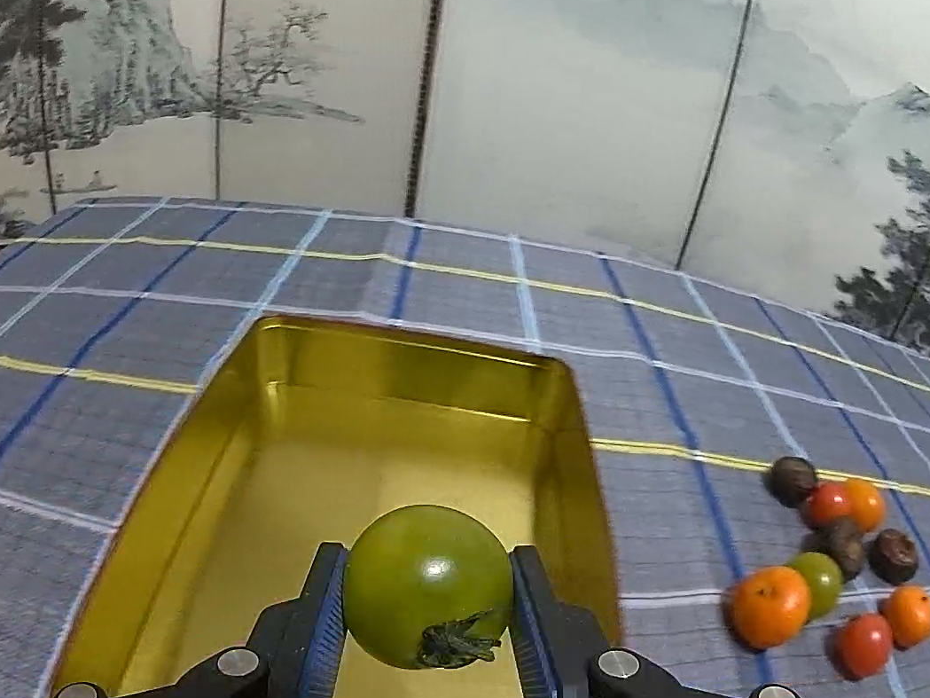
**Question:** Spin the picture a full turn in its own plane. Which side of the green fruit at (425, 575) is the red tomato at (863, 643) on then, left or right?
A: right
B: left
**Answer:** A

**Question:** If the green fruit at (425, 575) were put where the orange fruit at (769, 602) is and the orange fruit at (769, 602) where the green fruit at (425, 575) is, would the orange fruit at (769, 602) be moving toward the camera?
A: no
B: yes
**Answer:** B

**Question:** Would it be accurate to say the green fruit at (425, 575) is farther from the camera than the red tomato at (863, 643)?
A: yes
B: no
**Answer:** B

**Question:** Sliding the red tomato at (863, 643) straight sideways in the image until it meets the green fruit at (425, 575), which direction would it travel: right or left?
A: right
B: left
**Answer:** B

**Question:** Would swinging the camera right bring the orange fruit at (769, 602) closer to the middle of the image?
A: no
B: yes
**Answer:** B

**Question:** Which vertical rule-of-thirds line is the orange fruit at (769, 602) farther from: left or right?
A: left
B: right
**Answer:** A

